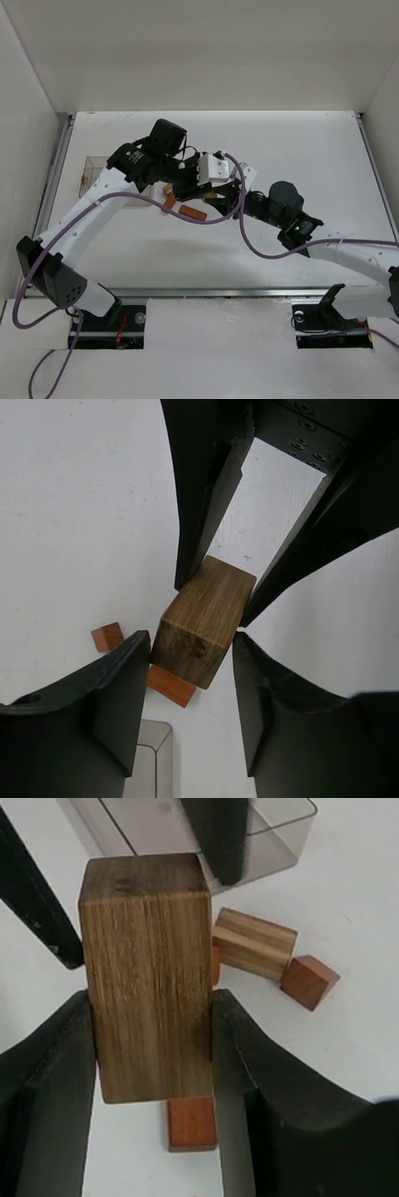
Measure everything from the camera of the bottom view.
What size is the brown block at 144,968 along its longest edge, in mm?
65 mm end to end.
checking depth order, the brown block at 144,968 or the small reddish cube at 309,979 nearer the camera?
That's the brown block.
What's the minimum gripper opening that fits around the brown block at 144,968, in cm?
The brown block at 144,968: about 3.0 cm.
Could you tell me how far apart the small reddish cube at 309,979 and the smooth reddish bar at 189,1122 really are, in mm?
Roughly 127 mm in a straight line.
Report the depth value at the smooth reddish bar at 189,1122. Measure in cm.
Somewhere near 33.6 cm.
